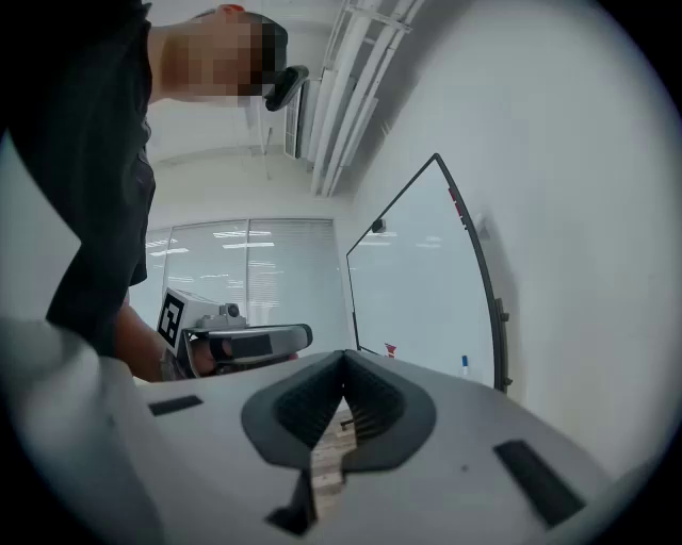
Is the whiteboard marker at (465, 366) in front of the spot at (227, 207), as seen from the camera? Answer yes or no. yes
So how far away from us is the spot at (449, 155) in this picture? around 73.8 cm
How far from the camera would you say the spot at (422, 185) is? around 61.7 cm
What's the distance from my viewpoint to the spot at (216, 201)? around 177.0 cm
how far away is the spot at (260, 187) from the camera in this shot around 197.0 cm
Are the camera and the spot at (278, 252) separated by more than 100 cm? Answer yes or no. yes
